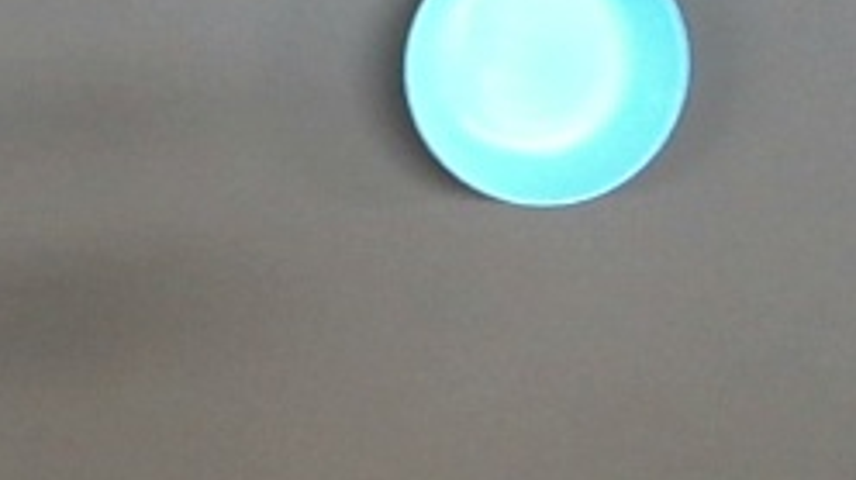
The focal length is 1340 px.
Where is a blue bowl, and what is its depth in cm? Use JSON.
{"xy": [550, 60], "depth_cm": 60.6}
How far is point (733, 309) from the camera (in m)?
0.627
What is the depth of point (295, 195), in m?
0.622
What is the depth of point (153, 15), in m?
0.613
